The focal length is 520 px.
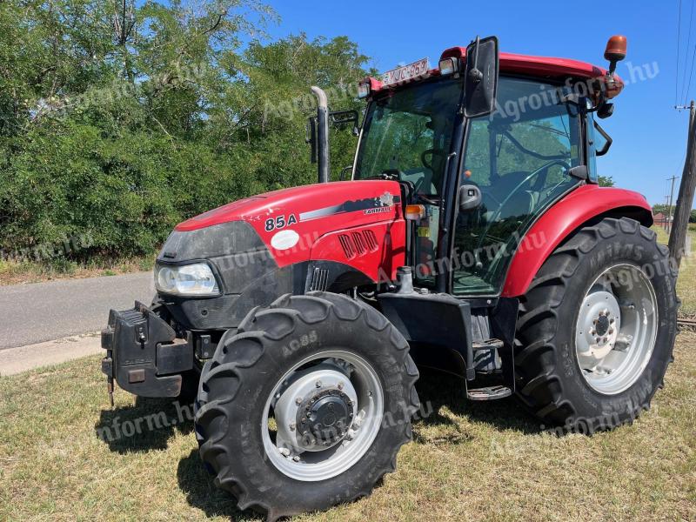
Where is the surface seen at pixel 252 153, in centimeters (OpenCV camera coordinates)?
(-264, -298, 1440)

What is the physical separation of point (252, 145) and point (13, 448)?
12912mm

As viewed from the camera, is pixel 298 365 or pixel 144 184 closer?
pixel 298 365

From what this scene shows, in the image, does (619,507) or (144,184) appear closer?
(619,507)

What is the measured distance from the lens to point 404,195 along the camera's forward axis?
3.42m

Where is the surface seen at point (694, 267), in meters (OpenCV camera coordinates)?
(8.19, 0.15, 12.27)

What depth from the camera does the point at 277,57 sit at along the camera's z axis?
680 inches

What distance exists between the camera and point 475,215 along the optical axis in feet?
10.9

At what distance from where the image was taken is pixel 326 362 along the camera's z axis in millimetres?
2752

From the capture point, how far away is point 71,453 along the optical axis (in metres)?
3.17

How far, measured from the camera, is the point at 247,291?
2.89 metres

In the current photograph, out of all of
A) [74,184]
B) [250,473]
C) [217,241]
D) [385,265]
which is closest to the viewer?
[250,473]

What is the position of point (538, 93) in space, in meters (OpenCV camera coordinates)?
(1.29, -1.13, 3.51)

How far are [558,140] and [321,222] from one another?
188cm

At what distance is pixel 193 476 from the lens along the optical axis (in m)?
2.90

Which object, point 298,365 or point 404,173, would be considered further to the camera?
point 404,173

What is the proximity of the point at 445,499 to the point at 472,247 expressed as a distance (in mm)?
1521

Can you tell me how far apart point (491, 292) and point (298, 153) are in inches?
490

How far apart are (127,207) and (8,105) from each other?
2.72m

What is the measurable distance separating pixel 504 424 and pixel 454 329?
940 millimetres

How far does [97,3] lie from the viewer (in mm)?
12227

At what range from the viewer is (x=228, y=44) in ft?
53.2

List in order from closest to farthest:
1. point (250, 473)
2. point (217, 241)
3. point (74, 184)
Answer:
point (250, 473) < point (217, 241) < point (74, 184)
